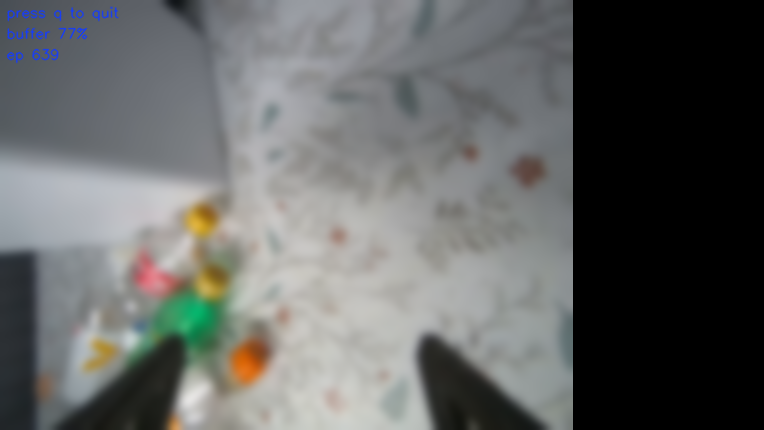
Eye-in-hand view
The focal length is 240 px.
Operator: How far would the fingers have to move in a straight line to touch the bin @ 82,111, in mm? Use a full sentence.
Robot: The gap from the gripper tips to the bin @ 82,111 is around 195mm.
